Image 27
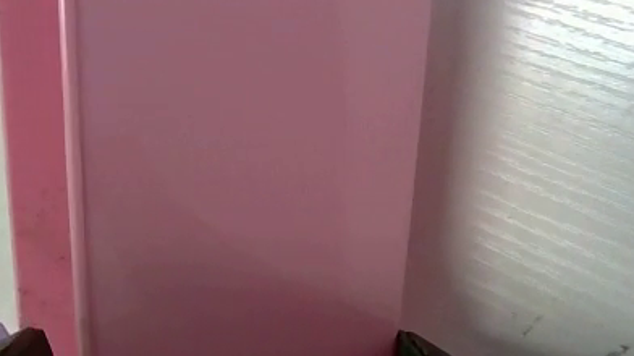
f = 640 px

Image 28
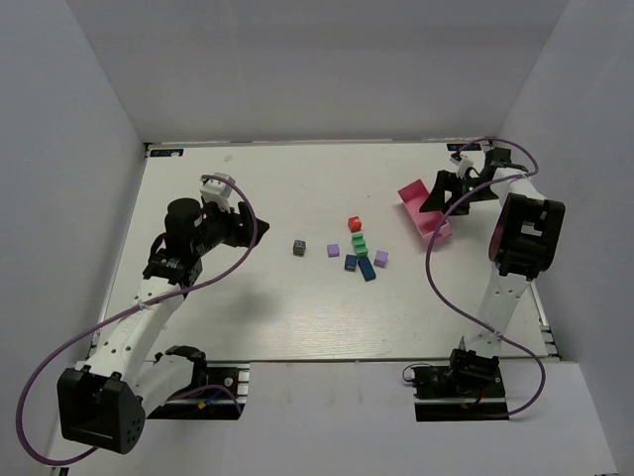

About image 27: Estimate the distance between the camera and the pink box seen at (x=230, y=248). 11.7 centimeters
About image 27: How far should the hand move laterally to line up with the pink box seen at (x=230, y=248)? right by 0.3 centimeters
